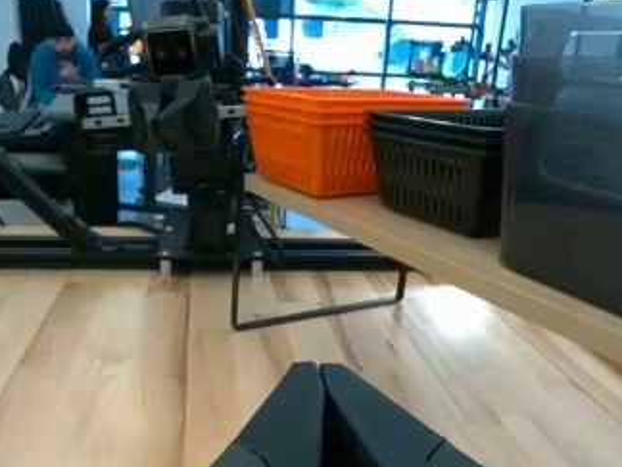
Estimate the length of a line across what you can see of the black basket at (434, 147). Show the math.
Actual size ≈ 6.9 cm
Opposite edges: (436, 112), (436, 225)
Size in pixels = 225 - 112 = 113 px
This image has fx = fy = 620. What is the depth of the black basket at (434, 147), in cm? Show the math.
Depth = focal length × actual size / size in pixels = 620 × 6.9 / 113 = 37.9 cm
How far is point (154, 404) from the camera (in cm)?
45.9
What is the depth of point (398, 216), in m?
0.413
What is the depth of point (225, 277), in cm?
72.1
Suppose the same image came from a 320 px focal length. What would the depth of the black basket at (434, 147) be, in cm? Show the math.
Depth = focal length × actual size / size in pixels = 320 × 6.9 / 113 = 19.5 cm
